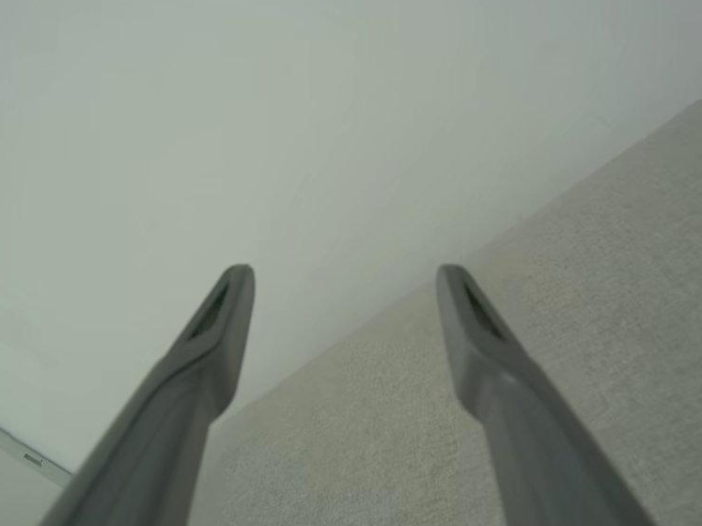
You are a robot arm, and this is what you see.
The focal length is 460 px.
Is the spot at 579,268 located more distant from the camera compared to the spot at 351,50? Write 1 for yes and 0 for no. 0
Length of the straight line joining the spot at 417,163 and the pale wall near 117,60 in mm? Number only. 412
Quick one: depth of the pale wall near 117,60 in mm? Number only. 572
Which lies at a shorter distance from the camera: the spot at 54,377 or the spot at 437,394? spot at 437,394
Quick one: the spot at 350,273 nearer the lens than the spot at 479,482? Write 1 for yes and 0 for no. 0
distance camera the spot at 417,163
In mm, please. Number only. 595
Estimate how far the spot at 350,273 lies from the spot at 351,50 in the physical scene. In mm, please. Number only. 303
